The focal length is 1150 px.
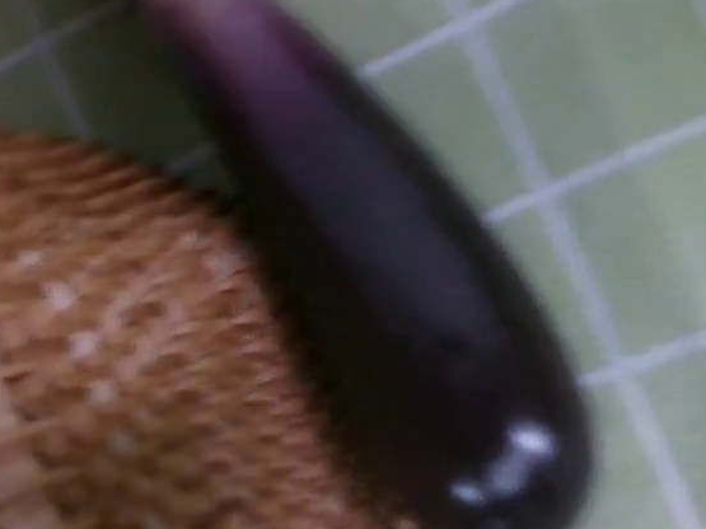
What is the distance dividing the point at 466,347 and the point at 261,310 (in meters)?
0.045

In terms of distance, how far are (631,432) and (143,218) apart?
4.39 inches

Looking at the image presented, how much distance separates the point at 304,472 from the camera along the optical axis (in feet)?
0.729

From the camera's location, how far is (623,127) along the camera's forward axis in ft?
0.810

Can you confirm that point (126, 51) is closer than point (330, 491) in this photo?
No

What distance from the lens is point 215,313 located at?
22.5 cm

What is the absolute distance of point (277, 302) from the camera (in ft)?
0.810

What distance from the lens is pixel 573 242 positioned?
250 millimetres

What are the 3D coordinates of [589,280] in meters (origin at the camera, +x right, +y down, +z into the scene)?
(0.052, 0.003, 0.248)

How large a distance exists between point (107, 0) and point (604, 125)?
12.7 cm

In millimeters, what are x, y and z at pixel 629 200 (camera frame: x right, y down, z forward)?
(60, -14, 246)

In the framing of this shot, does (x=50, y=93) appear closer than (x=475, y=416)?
No

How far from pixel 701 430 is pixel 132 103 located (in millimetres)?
156

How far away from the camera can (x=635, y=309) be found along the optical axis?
0.244 m

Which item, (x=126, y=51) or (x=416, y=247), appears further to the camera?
(x=126, y=51)

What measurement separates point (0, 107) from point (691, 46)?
6.72 inches

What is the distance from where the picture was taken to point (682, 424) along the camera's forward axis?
239 mm

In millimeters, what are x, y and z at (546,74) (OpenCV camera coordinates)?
(43, -42, 254)

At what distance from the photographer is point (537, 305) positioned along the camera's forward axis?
23.7 cm

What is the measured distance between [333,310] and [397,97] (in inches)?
2.38

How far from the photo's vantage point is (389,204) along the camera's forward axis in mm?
231
